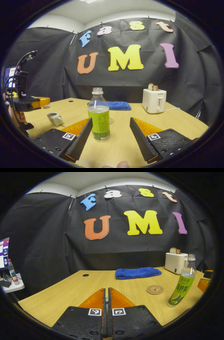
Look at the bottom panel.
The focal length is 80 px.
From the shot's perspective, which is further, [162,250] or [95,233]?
[95,233]

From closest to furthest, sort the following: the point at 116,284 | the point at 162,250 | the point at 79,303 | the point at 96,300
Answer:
1. the point at 96,300
2. the point at 79,303
3. the point at 116,284
4. the point at 162,250

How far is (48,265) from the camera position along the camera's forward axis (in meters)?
0.573

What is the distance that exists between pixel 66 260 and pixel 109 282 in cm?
64.0

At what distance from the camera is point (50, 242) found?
23.62 inches

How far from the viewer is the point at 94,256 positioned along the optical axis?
0.703 meters

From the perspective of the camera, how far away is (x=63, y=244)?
0.737m

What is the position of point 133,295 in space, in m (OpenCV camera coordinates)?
(0.095, 0.190, 0.270)

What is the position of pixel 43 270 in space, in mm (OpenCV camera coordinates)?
(-707, 175, 519)

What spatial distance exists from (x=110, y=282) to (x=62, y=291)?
0.926 feet

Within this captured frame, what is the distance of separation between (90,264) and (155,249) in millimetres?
647

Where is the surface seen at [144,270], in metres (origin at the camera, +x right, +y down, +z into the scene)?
(0.247, 0.121, 0.505)

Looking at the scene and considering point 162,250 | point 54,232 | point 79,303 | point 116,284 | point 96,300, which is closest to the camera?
point 96,300

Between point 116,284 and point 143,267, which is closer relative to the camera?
point 116,284

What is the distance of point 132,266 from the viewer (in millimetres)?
645

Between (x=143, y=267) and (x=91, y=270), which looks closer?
(x=143, y=267)

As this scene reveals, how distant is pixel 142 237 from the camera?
595 mm

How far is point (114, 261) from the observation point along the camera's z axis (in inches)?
26.37

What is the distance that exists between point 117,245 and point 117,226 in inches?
8.50

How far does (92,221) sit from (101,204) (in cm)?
29.7

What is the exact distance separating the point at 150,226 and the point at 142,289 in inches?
22.88

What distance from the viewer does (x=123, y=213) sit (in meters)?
0.618

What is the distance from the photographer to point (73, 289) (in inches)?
12.92
